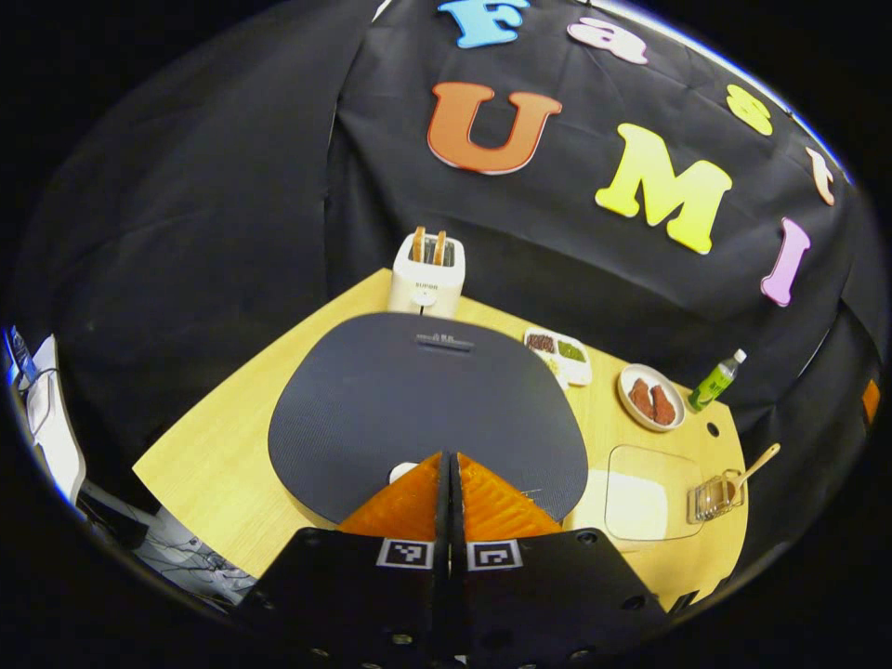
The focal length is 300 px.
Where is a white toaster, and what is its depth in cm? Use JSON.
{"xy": [426, 270], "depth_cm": 42.6}
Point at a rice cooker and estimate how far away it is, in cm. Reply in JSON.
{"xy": [424, 408], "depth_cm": 21.6}
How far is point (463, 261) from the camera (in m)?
0.492
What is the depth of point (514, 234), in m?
0.653
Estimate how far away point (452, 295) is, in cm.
45.2
